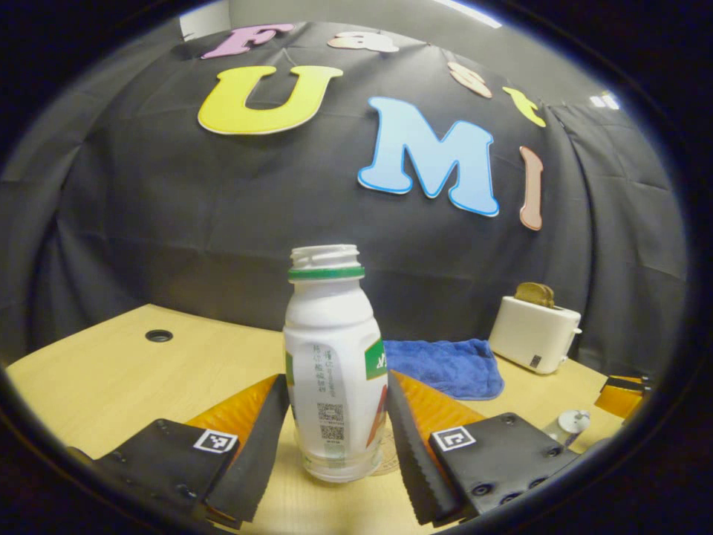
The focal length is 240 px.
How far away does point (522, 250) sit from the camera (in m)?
0.581

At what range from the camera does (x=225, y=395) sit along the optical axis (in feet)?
0.735

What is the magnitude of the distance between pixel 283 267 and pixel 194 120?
483 millimetres

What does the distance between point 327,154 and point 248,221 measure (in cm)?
23.2

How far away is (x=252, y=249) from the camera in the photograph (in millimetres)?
437

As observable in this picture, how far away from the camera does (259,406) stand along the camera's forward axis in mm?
88

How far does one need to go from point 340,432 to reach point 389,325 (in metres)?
0.432

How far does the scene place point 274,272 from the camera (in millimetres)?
451

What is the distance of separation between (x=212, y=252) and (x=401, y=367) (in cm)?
43.1

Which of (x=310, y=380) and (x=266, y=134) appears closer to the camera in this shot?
(x=310, y=380)

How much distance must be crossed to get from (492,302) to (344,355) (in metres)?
0.609

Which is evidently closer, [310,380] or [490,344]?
[310,380]

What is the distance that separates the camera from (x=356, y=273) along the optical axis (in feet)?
0.347

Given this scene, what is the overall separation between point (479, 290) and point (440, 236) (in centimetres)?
19.5

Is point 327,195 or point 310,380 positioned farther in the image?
point 327,195

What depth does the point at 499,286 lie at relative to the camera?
0.569 meters

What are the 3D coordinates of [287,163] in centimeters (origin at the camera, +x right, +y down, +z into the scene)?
(-13.8, -24.8, 43.6)

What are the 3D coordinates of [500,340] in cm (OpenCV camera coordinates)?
(36.8, 20.3, 49.4)

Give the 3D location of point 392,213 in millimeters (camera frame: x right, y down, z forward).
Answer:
(78, -129, 490)

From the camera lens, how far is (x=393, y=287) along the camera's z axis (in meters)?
0.505

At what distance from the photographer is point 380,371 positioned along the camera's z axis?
107 millimetres
